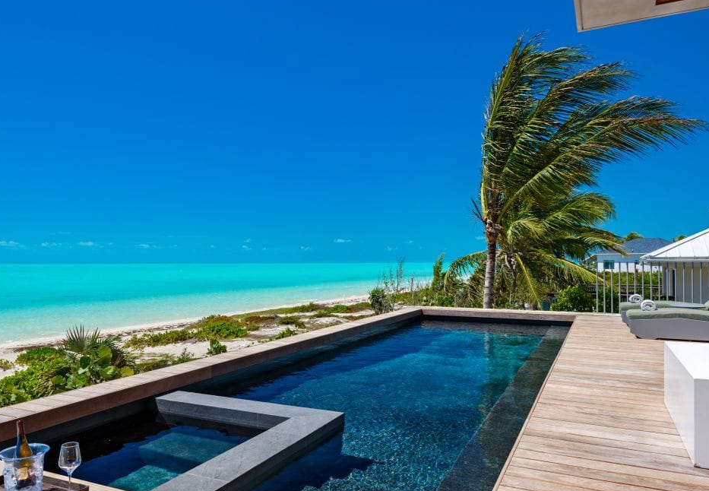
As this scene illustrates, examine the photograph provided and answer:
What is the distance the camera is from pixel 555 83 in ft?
31.2

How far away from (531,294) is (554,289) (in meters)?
0.66

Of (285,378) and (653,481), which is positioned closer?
(653,481)

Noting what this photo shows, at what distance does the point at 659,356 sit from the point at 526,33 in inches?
262

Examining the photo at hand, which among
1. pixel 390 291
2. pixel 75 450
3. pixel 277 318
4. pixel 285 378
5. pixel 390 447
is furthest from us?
pixel 277 318

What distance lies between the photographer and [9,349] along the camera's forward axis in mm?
11350

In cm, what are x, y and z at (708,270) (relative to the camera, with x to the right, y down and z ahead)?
(644, 47, 961)

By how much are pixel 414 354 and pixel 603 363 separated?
8.39 ft

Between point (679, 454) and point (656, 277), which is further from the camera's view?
point (656, 277)

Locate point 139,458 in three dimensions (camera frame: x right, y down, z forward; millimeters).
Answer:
(-1462, 1449, 3230)

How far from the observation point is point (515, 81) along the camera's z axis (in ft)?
31.4

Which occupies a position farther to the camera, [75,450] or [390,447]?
[390,447]

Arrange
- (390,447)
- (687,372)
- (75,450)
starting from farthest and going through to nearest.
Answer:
(390,447) → (687,372) → (75,450)

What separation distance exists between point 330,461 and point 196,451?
0.96 meters

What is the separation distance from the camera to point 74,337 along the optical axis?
5.45 meters

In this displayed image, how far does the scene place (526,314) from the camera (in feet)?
28.1

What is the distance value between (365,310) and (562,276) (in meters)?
6.51

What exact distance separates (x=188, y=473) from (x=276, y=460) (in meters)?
0.53

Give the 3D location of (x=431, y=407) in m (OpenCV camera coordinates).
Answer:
(0.65, 1.41, 4.32)

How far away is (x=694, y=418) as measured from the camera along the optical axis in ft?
7.53

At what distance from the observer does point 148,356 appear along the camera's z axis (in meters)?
8.22

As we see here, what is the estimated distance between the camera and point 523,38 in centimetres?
939

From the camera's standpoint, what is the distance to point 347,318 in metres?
12.9
